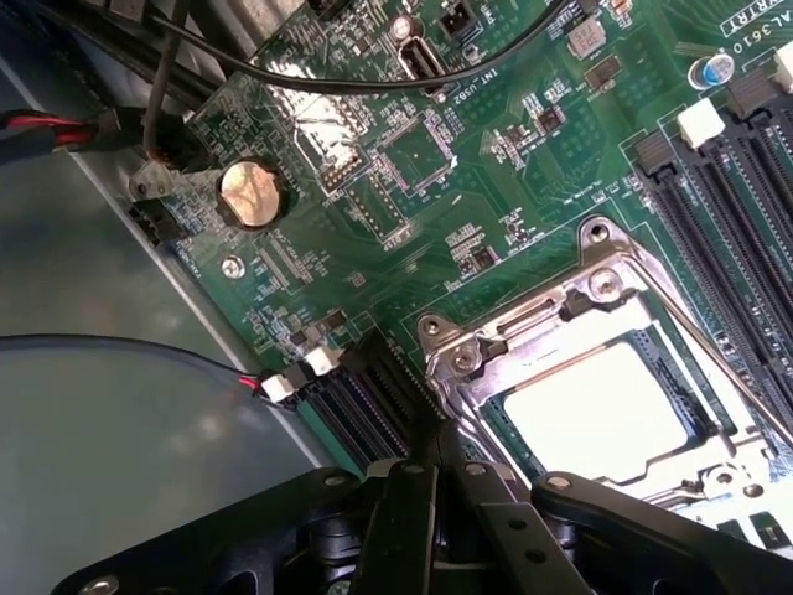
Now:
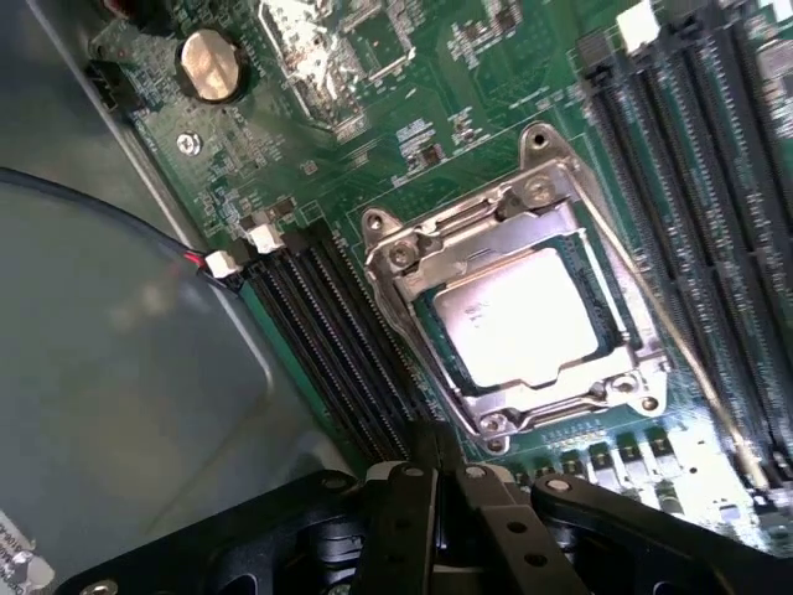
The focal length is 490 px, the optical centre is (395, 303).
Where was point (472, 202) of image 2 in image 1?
[535, 303]
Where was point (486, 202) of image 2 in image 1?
[550, 302]
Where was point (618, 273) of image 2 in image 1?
[700, 358]
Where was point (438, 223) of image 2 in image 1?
[499, 327]
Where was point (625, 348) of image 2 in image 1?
[719, 437]
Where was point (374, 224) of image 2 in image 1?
[431, 330]
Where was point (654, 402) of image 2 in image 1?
[758, 488]
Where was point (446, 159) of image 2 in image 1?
[500, 260]
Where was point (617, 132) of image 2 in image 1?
[683, 218]
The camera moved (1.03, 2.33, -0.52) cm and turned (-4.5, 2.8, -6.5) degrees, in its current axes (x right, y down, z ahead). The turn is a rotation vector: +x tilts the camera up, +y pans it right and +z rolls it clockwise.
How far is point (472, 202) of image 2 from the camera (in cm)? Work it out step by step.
In image 1: (535, 303)
Lens distortion: small
Corrected for the turn = (535, 303) rotated by (4.5, -2.8, 6.5) degrees = (511, 279)
Disparity in y = 279 − 202 = 77 px
Pixels from centre = 279 − 303 = -24 px
Depth = (focal length × move down − pixels from centre × move ahead) ÷ disparity = (490 × 2.33 − (-24) × (-0.52)) ÷ 77 = (1141.7 − 12.48) ÷ 77 = 1129.22 ÷ 77 = 14.7 cm
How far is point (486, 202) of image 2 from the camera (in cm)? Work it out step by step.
In image 1: (550, 302)
Lens distortion: small
Corrected for the turn = (550, 302) rotated by (4.5, -2.8, 6.5) degrees = (526, 280)
Disparity in y = 280 − 202 = 78 px
Pixels from centre = 280 − 303 = -23 px
Depth = (focal length × move down − pixels from centre × move ahead) ÷ disparity = (490 × 2.33 − (-23) × (-0.52)) ÷ 78 = (1141.7 − 11.96) ÷ 78 = 1129.74 ÷ 78 = 14.5 cm
